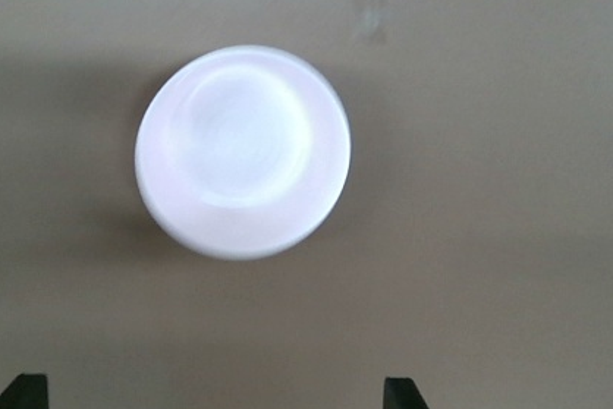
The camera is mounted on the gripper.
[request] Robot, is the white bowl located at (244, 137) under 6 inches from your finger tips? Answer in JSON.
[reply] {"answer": false}
